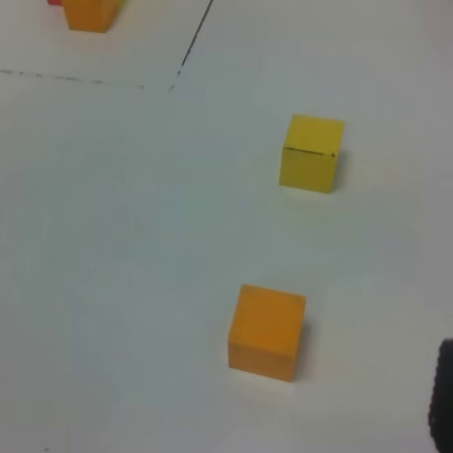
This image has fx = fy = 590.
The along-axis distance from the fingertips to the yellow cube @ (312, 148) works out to 32.1 centimetres.
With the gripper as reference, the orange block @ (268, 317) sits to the right.
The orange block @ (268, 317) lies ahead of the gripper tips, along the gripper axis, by 20.4 centimetres.
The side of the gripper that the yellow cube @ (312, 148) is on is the right.
